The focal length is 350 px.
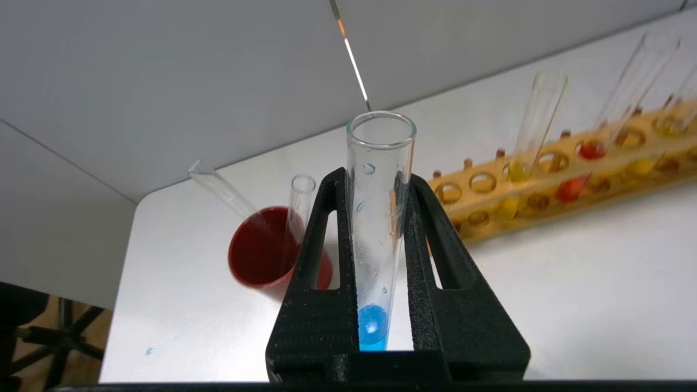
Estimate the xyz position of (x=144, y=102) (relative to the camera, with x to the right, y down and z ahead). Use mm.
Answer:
(-242, -110, 422)

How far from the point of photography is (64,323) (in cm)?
139.4

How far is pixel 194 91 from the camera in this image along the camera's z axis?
0.420 meters

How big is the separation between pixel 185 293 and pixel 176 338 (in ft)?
0.177

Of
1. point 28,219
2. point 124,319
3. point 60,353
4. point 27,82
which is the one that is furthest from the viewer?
point 60,353

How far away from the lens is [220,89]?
1.392 feet

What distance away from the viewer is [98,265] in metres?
0.741

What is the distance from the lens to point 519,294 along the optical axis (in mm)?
327

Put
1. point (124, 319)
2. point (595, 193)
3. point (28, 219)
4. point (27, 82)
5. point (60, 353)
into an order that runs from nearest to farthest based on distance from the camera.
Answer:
1. point (595, 193)
2. point (27, 82)
3. point (124, 319)
4. point (28, 219)
5. point (60, 353)

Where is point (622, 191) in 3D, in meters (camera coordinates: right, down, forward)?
(0.265, -0.002, 0.332)

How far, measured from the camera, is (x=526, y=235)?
35.4cm

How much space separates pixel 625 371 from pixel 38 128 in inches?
25.81

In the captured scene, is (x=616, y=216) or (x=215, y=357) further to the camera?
(x=215, y=357)

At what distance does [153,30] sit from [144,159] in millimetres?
211

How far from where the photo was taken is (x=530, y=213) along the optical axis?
0.347 meters

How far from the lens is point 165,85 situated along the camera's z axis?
16.01 inches

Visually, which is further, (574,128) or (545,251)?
(574,128)

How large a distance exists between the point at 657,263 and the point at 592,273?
0.170 feet

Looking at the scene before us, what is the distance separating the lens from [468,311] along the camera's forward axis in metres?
0.075

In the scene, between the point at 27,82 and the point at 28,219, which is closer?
the point at 27,82

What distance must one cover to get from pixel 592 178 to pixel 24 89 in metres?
0.609

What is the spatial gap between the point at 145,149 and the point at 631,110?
0.535 m

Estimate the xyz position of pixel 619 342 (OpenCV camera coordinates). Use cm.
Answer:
(22.6, 12.3, 28.6)
